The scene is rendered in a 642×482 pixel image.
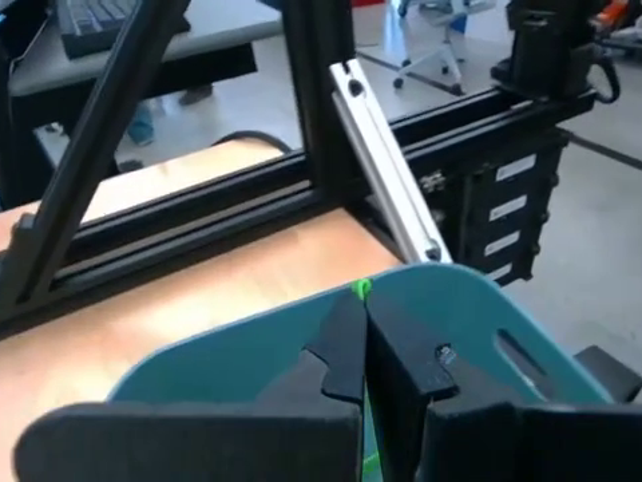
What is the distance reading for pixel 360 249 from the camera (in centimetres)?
29.3

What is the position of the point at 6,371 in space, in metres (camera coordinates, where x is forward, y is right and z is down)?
(0.244, -0.179, 0.074)

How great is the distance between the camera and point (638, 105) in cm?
222.7

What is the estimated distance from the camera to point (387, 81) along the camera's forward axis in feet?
9.780

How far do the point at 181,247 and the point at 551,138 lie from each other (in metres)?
0.333

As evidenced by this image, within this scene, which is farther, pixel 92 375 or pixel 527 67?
pixel 527 67

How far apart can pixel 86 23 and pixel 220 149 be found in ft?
1.011

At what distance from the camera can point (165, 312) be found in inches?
10.49

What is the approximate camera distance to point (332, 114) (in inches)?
11.36

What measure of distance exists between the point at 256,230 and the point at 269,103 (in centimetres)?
235.1

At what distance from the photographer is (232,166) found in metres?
0.413

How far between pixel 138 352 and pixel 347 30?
0.227 metres

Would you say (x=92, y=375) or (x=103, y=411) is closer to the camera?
(x=103, y=411)

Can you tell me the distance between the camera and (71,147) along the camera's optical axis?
0.238 metres

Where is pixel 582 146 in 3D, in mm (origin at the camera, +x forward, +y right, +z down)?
(1973, 1201, -433)

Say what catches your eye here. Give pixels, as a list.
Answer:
- green rubber band (360, 287)

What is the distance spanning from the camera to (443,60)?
297.0 cm

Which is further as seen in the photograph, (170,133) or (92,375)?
(170,133)
